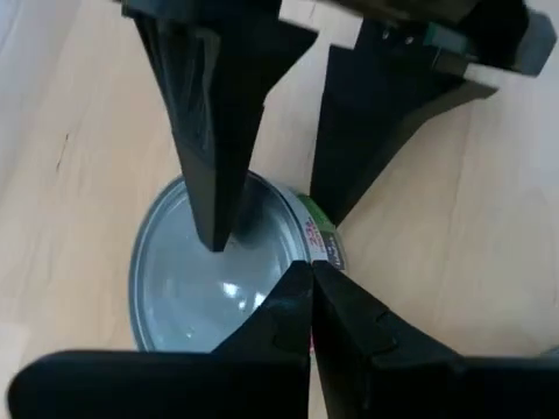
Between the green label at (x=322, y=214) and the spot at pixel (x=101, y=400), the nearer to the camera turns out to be the spot at pixel (x=101, y=400).
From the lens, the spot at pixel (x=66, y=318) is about 0.186 meters away.
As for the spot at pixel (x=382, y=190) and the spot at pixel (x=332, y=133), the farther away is the spot at pixel (x=382, y=190).
